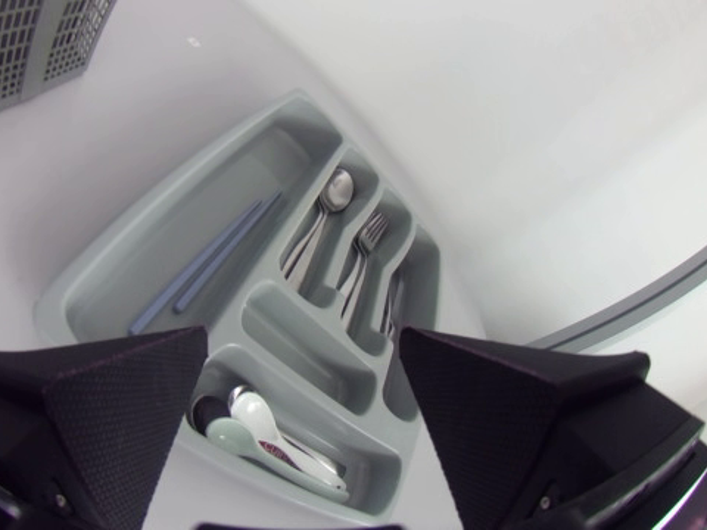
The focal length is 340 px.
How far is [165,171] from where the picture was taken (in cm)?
23.5

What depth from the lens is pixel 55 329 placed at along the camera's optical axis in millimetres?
109

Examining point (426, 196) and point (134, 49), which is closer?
point (134, 49)

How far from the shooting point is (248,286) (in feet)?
0.66

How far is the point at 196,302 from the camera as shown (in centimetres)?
21.0

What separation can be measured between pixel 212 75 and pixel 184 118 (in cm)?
10.7

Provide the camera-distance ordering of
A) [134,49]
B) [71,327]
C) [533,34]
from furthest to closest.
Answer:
[533,34], [134,49], [71,327]

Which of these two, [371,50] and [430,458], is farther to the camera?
[371,50]

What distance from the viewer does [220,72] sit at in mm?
347

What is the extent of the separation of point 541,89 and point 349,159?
1.413 ft

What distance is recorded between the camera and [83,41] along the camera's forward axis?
6.08 inches

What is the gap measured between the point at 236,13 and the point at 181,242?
514 mm

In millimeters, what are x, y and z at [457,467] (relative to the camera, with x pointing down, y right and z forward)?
(53, 29, 73)

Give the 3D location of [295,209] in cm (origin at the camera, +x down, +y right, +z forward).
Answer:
(-4.3, -4.5, 25.7)

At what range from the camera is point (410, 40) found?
0.51 m

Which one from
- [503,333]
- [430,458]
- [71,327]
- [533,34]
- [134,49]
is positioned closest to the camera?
[71,327]

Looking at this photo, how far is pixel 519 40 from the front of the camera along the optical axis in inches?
17.83

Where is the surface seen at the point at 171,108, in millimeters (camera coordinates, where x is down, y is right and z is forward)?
(-152, -172, 264)

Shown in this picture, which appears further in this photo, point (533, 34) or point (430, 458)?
point (533, 34)

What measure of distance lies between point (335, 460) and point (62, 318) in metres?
0.22

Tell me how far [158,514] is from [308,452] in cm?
12.2

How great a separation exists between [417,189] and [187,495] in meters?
0.65

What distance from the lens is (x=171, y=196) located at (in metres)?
0.19
